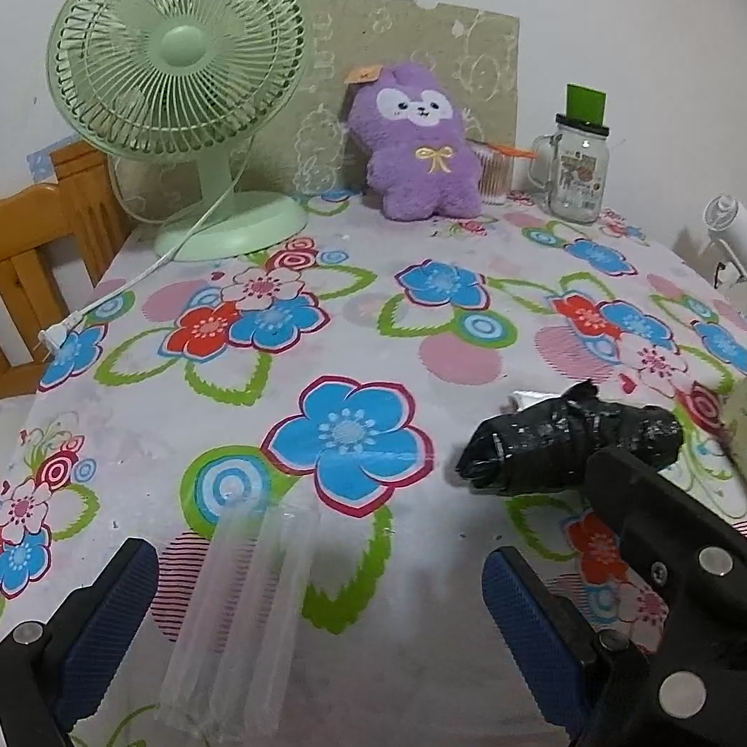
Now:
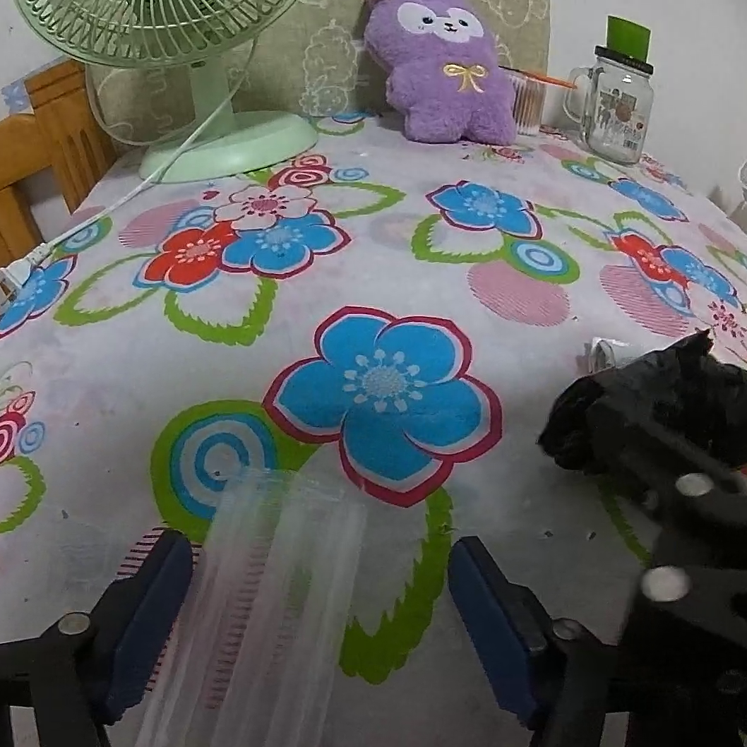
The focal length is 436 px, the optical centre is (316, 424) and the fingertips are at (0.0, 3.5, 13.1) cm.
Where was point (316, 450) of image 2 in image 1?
[298, 480]
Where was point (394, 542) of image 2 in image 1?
[349, 541]
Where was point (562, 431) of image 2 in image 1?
[469, 462]
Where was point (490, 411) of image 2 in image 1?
[425, 451]
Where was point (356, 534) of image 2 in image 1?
[319, 536]
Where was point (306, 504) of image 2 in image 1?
[282, 518]
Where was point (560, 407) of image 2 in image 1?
[470, 444]
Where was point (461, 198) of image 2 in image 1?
[424, 276]
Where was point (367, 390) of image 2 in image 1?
[335, 438]
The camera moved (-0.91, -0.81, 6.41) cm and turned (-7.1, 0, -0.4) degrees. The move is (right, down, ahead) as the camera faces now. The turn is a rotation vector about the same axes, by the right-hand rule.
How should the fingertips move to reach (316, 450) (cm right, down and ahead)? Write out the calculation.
In image 1: (298, 480)
Lens distortion: small
Corrected for the turn = (298, 480) rotated by (7.1, 0, 0.4) degrees = (298, 426)
Disparity in y = 426 - 450 = -24 px
Pixels from centre = 426 - 424 = 2 px
Depth = (focal length · move down - pixels from centre · move ahead) / disparity = (436 · (-0.81) - 2 · 6.41) / (-24) = (-353.16 - 12.82) / (-24) = -365.98 / (-24) = 15.2 cm
Right of the camera = (x - centre x) · depth / focal length = (316 - 316) · 15.2 / 436 = 0.0 cm
Down from the camera = (y - centre y) · depth / focal length = (450 - 424) · 15.2 / 436 = 0.9 cm
Offset = (right, down, depth) - fingertips = (0.0, 0.9, 15.2) - (0.0, 3.5, 13.1) = (0.0, -2.6, 2.1) cm
If I closed now, would that point be between the fingertips? no
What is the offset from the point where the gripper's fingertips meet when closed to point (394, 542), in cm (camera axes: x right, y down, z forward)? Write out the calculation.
In image 1: (349, 541)
Lens distortion: small
Corrected for the turn = (349, 541) rotated by (7.1, 0, 0.4) degrees = (348, 485)
Disparity in y = 485 - 542 = -57 px
Pixels from centre = 485 - 424 = 61 px
Depth = (focal length · move down - pixels from centre · move ahead) / disparity = (436 · (-0.81) - 61 · 6.41) / (-57) = (-353.16 - 391.01) / (-57) = -744.17 / (-57) = 13.1 cm
Right of the camera ≈ 2.4 cm
Down from the camera ≈ 3.7 cm
Offset = (right, down, depth) - fingertips = (2.4, 3.7, 13.1) - (0.0, 3.5, 13.1) = (2.4, 0.2, 0.0) cm
If I closed now, would that point be between the fingertips? maybe
